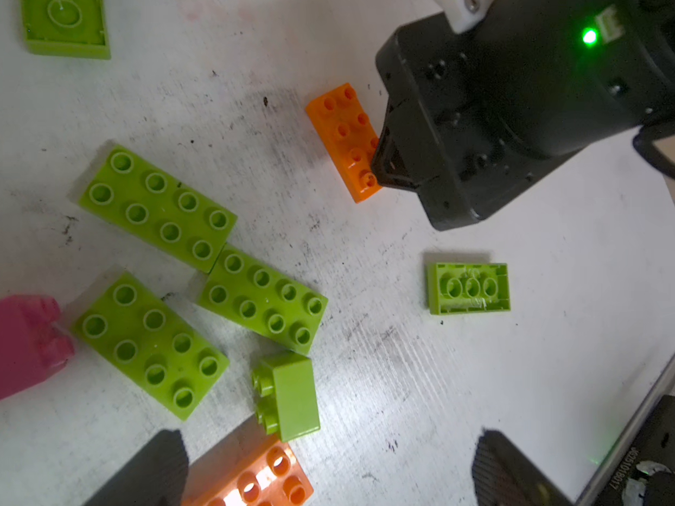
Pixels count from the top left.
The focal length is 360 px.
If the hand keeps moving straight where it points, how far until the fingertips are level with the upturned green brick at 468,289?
0.144m from the fingertips.

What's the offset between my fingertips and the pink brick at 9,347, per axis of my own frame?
Move 0.112m left, 0.001m up and 0.036m forward.

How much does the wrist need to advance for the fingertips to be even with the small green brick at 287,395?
0.056m ahead.

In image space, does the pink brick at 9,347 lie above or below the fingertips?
In the photo, the pink brick at 9,347 is above the fingertips.

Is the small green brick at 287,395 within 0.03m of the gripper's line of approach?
no

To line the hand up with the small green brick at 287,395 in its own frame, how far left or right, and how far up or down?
It's 0.019m left and 0.043m down.

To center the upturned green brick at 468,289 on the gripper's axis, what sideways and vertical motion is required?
Shift 0.094m right and 0.049m down.

